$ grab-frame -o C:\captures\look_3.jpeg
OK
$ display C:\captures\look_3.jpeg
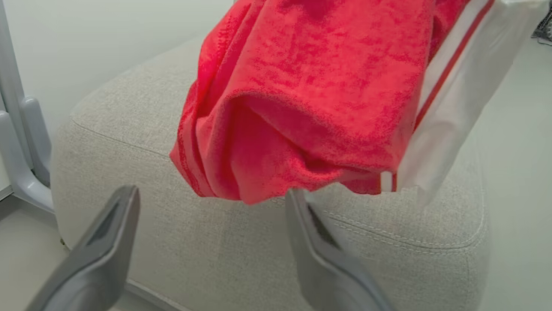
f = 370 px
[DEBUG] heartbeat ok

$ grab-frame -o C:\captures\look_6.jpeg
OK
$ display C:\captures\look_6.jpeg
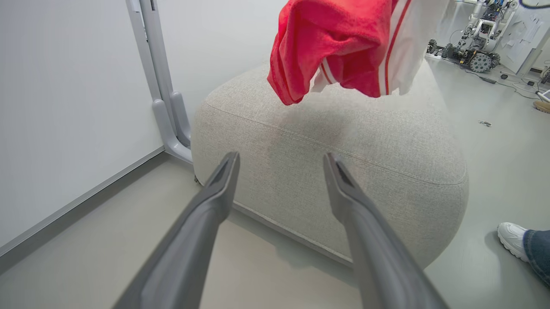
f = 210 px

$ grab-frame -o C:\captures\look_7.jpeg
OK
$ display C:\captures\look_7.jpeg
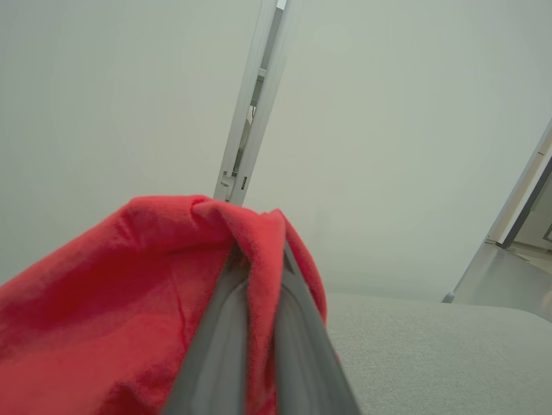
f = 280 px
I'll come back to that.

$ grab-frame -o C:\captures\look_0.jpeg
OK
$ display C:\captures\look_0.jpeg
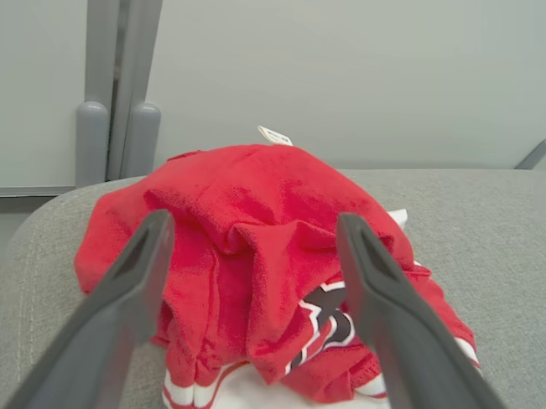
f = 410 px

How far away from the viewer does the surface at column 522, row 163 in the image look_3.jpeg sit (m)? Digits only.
1.258
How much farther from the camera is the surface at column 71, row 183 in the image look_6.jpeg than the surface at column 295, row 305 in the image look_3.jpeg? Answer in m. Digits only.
0.092
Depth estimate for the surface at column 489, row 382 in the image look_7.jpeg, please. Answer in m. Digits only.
0.472
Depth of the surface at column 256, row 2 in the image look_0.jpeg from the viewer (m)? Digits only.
0.497
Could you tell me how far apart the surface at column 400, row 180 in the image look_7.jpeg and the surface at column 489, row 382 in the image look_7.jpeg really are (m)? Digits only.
0.561
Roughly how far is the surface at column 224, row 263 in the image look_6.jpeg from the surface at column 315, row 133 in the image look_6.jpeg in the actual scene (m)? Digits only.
0.378
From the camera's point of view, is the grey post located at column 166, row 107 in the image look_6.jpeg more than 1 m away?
No.
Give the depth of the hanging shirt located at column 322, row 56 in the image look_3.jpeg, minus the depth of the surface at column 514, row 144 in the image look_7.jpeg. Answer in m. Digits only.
-0.830
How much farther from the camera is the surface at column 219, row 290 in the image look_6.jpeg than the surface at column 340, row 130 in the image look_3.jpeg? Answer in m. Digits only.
0.283
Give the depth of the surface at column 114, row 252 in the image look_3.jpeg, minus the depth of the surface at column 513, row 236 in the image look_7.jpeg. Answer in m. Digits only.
-3.585
